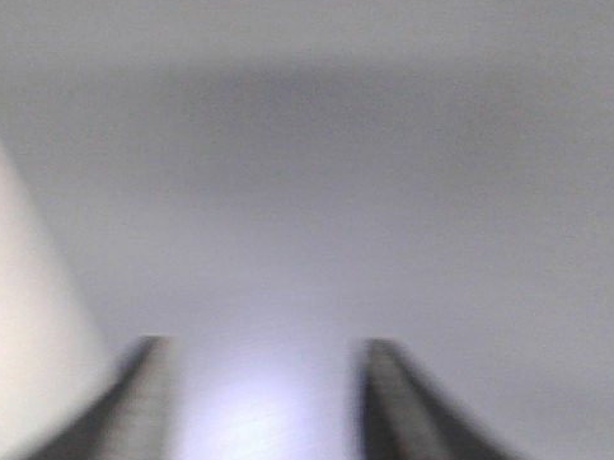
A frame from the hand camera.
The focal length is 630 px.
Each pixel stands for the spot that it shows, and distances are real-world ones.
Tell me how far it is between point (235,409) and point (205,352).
3.6cm.
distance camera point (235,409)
29.1cm.
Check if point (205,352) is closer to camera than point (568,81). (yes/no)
No.
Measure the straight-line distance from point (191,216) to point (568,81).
13.7cm.
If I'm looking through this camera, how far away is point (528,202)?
22.3cm.
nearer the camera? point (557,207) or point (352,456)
Point (557,207).
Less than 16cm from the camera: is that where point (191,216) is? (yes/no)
No.
